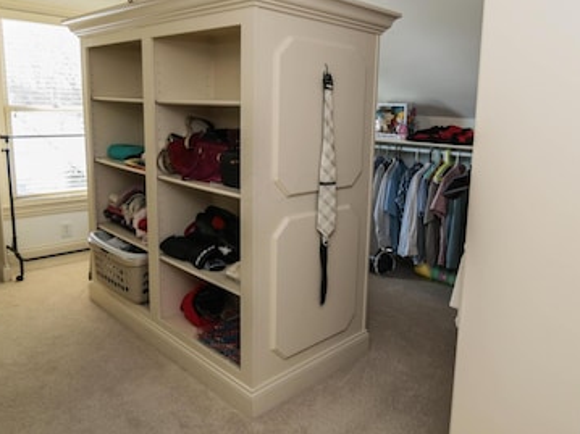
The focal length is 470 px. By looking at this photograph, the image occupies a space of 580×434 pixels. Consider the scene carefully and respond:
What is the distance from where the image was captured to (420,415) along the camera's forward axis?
87.9 inches

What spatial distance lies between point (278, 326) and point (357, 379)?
2.03 ft

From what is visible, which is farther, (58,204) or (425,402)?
(58,204)

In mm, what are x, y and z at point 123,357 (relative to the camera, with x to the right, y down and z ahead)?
(-924, 787, 2820)

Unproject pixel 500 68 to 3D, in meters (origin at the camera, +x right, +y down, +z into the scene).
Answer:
(0.60, -0.42, 1.24)

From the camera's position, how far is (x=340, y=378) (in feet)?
8.36

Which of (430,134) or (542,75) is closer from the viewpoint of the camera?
(542,75)

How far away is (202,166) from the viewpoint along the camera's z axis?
99.0 inches

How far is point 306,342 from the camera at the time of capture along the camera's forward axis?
2.41 m

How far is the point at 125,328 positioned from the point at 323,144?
1868 mm

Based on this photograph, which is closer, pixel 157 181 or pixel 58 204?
pixel 157 181

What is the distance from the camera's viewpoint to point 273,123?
1995 mm

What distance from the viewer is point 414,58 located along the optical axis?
139 inches

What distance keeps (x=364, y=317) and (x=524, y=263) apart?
1.52m

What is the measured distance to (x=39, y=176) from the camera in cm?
413

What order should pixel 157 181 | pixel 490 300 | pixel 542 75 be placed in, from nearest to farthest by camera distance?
pixel 542 75 < pixel 490 300 < pixel 157 181

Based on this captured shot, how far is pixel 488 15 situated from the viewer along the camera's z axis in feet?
4.05

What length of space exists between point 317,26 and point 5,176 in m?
2.99

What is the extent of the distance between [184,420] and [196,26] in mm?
1820

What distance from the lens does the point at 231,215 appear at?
2.76 meters

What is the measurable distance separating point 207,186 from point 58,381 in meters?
1.27

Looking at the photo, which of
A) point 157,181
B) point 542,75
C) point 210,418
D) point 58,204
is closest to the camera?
point 542,75

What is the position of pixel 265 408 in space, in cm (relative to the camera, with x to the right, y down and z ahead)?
(-10, 90, 229)
